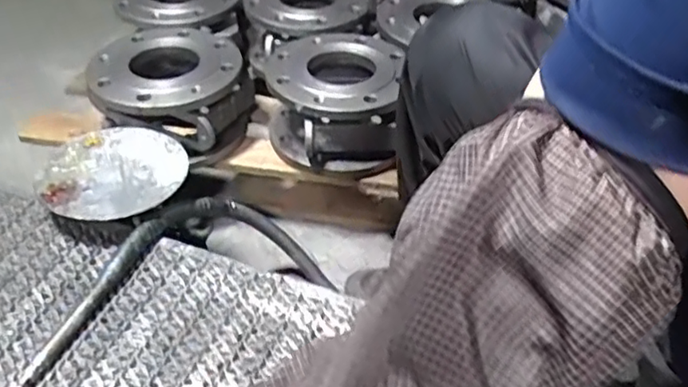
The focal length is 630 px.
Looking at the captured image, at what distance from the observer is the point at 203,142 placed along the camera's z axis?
0.877 metres

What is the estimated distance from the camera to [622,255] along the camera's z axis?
0.198 metres

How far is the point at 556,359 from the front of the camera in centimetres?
22.3

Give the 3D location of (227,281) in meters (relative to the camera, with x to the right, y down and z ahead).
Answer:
(-0.123, 0.092, 0.663)

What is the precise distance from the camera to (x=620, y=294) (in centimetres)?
20.1

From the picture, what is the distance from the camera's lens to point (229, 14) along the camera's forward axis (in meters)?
1.036

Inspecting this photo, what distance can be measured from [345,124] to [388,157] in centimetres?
8.4

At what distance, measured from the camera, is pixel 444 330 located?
23.2cm

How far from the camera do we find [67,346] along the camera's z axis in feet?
1.953

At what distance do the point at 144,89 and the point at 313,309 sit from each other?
0.380 metres

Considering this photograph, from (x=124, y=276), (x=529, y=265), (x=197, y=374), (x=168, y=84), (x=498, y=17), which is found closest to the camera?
(x=529, y=265)

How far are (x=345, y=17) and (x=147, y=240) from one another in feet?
1.655

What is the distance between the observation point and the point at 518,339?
0.740ft

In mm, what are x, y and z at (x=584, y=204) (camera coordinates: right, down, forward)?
(76, 3, 200)

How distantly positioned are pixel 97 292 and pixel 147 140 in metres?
0.225

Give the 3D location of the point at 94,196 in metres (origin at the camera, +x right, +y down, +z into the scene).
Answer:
(-0.272, 0.003, 0.687)

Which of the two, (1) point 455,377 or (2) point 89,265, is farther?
(2) point 89,265

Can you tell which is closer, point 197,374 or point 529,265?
point 529,265

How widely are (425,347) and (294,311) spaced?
0.416 metres

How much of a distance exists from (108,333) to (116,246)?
0.385 ft

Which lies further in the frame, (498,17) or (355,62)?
(355,62)

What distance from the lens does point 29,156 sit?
1.296 meters

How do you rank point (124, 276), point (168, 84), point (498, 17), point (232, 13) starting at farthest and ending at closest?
1. point (232, 13)
2. point (168, 84)
3. point (124, 276)
4. point (498, 17)
